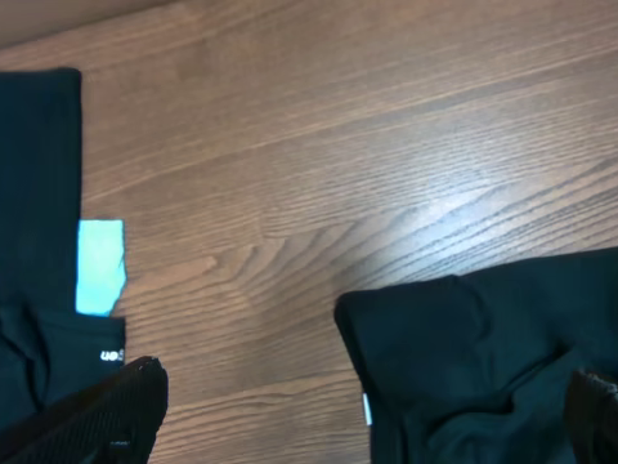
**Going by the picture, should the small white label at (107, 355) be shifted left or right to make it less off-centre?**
right

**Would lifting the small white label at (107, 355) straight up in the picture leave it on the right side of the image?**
no

